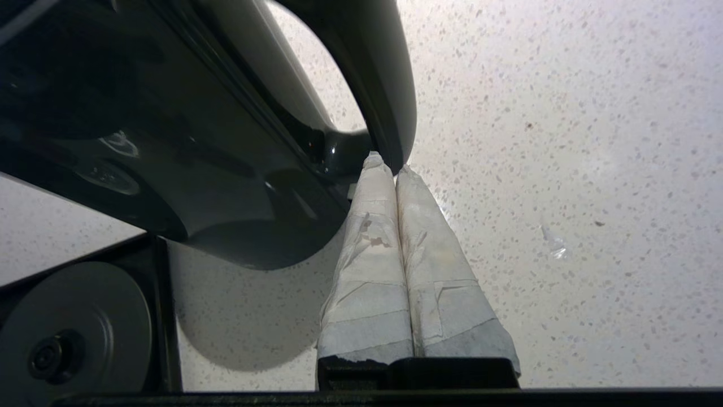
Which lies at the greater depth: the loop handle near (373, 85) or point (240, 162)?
Point (240, 162)

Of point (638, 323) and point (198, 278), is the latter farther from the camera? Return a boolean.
True

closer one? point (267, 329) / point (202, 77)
Point (202, 77)

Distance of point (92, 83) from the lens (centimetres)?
Roughly 10.4 centimeters

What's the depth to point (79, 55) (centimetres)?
Roughly 9.6 centimeters

